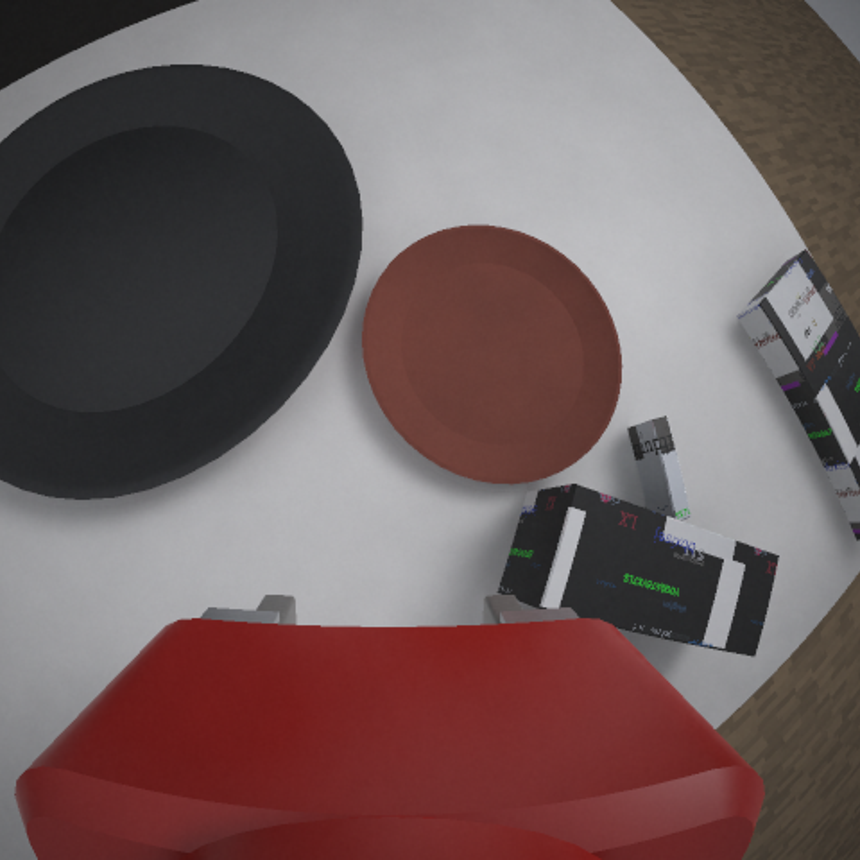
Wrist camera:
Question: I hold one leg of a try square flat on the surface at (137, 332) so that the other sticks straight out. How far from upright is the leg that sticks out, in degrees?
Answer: 0

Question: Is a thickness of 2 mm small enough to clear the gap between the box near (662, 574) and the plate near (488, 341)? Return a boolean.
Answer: true

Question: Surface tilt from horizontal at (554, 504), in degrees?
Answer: 90

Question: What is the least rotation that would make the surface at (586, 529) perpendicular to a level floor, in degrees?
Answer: 90

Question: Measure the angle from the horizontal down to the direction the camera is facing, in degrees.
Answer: 75

